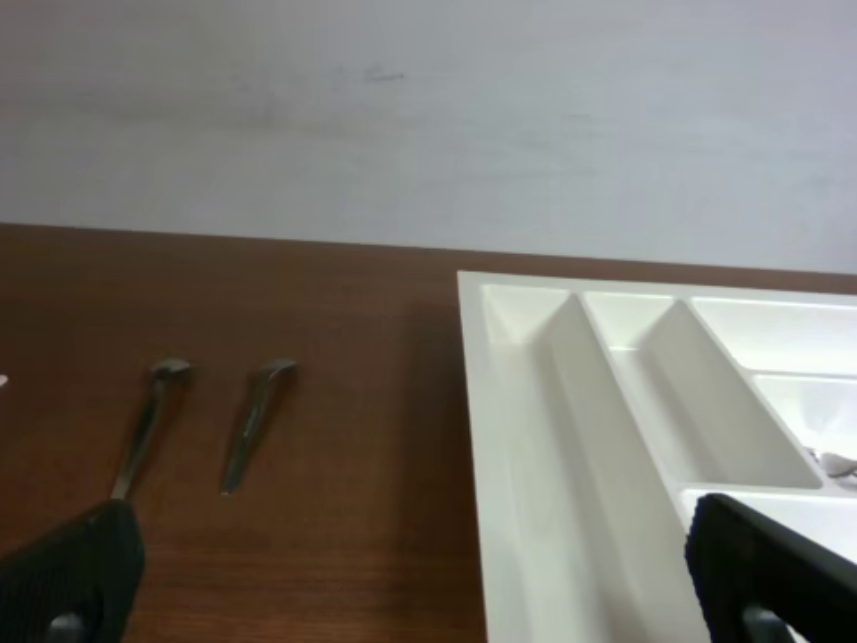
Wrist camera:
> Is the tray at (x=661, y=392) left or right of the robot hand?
Right
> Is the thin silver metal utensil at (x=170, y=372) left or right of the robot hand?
Left
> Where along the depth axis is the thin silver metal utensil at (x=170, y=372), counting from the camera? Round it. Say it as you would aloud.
Forty-one centimetres
